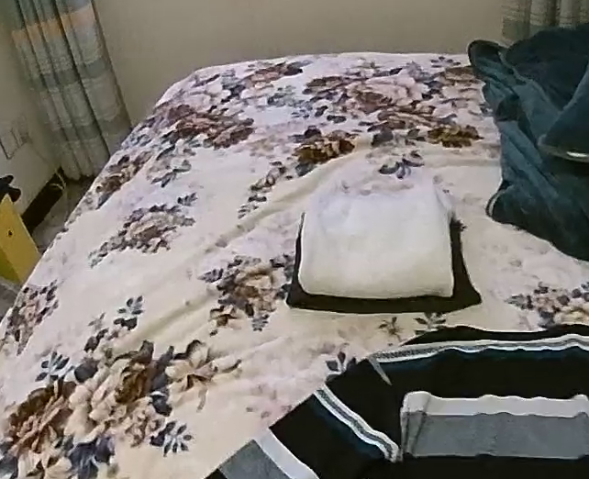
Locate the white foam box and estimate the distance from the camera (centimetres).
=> There isn't a white foam box in this view.
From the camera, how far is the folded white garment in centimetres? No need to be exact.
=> The folded white garment sits 91 centimeters from the camera.
